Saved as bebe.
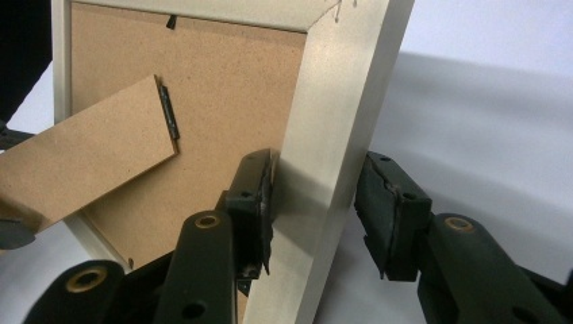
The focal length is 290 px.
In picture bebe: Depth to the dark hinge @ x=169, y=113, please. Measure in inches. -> 6.6 inches, roughly.
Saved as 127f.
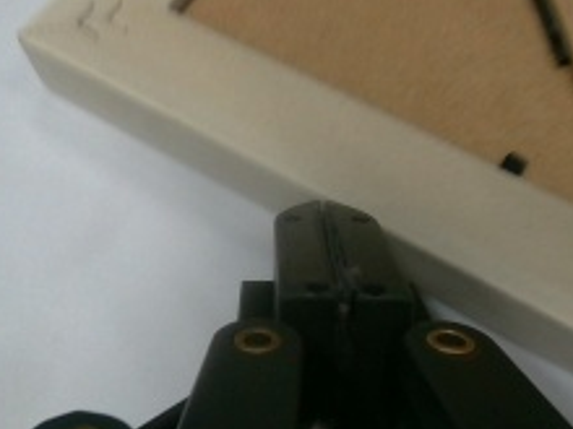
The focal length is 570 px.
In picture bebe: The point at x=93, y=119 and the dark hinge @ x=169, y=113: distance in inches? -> About 1.9 inches apart.
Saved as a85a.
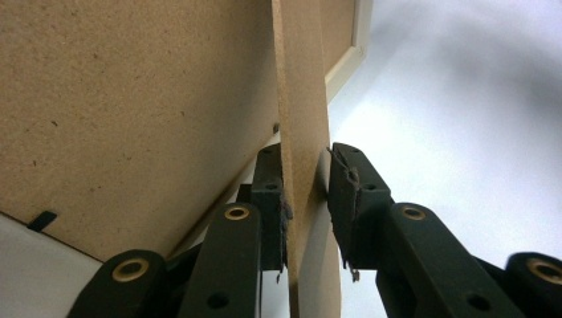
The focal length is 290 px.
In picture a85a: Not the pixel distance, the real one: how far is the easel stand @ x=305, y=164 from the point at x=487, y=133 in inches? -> 8.7 inches or so.
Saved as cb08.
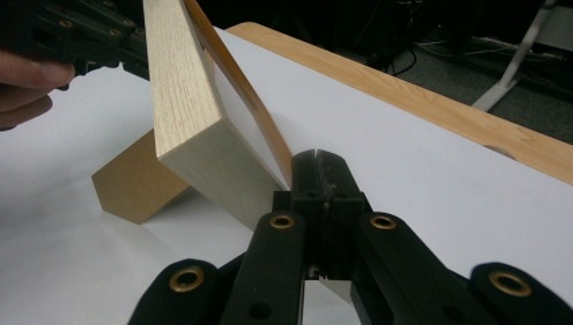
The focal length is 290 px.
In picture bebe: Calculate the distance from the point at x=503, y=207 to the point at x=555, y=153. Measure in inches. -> Close to 1.4 inches.
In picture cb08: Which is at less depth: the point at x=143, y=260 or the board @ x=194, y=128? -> The board @ x=194, y=128 is closer to the camera.
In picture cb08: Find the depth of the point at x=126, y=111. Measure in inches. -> Its depth is about 16.0 inches.
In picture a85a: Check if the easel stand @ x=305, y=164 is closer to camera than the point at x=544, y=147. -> Yes
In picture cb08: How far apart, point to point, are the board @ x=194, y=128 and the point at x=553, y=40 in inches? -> 67.5 inches
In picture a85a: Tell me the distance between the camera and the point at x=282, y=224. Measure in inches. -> Approximately 3.1 inches.
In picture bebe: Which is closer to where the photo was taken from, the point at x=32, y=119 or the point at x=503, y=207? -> The point at x=503, y=207, I think.
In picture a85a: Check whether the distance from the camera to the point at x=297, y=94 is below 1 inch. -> No
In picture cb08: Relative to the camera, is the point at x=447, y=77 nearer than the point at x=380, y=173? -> No
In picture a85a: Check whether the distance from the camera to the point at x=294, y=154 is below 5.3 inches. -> Yes
